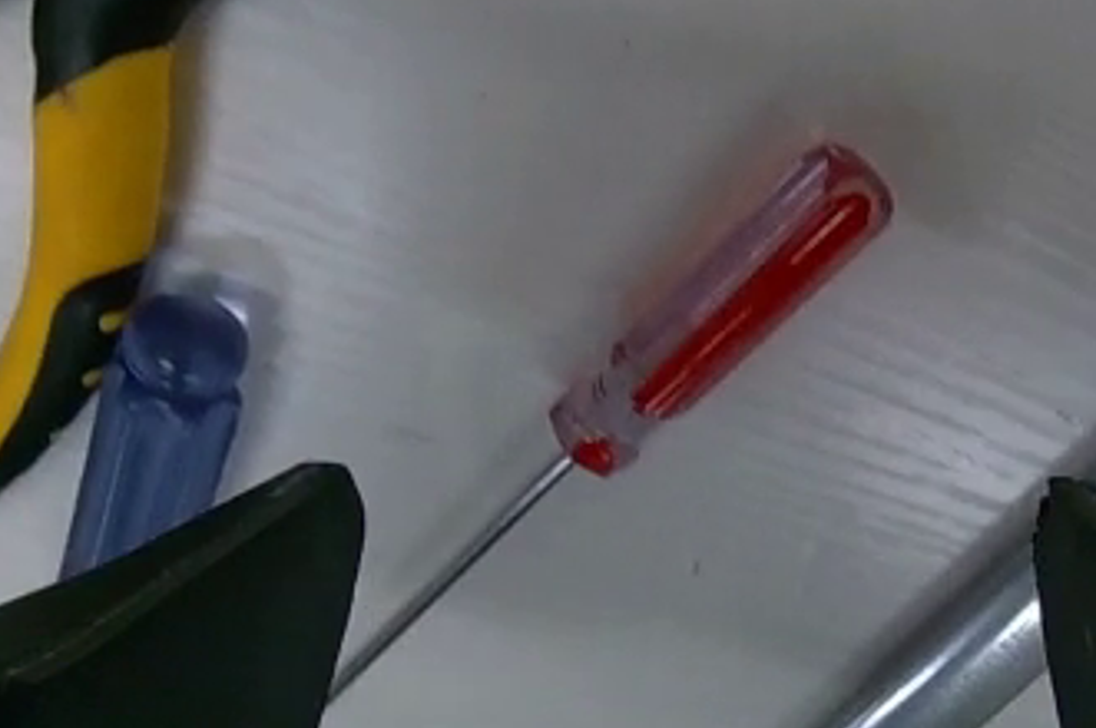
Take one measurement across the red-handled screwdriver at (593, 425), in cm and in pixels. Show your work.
Real size ≈ 1.3 cm
Edge pixels: (564, 394), (627, 461)
Apparent size = sqrt((627 - 564)^2 + (461 - 394)^2) = 92 px
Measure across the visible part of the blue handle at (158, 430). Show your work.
Real size ≈ 1.7 cm
Edge pixels: (99, 411), (231, 455)
Apparent size = sqrt((231 - 99)^2 + (455 - 411)^2) = 139 px
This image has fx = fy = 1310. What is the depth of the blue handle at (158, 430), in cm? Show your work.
Distance from the camera = focal length * real size / apparent size = 1310 * 1.7 / 139 = 16.0 cm
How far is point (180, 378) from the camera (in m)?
0.163
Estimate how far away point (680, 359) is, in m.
0.166
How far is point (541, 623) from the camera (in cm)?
19.9
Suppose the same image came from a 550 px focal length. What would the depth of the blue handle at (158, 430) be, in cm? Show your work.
Distance from the camera = focal length * real size / apparent size = 550 * 1.7 / 139 = 6.7 cm
